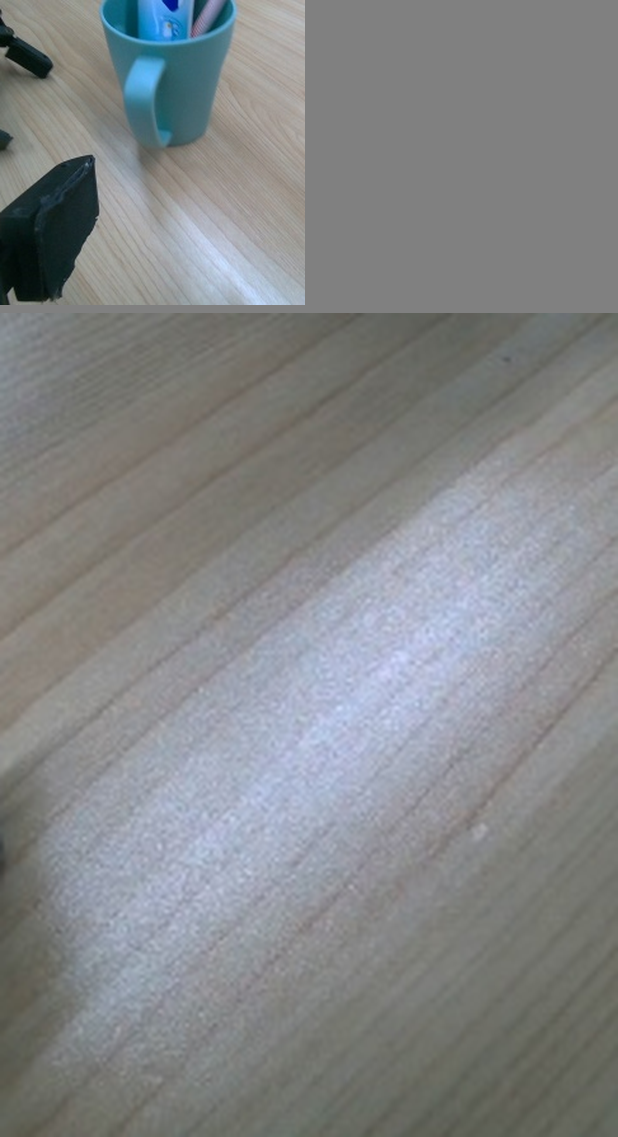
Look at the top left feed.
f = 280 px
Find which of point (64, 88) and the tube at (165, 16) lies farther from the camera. point (64, 88)
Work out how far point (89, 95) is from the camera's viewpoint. roughly 28.1 cm
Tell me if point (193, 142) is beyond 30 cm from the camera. no
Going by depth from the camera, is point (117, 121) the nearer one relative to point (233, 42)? yes
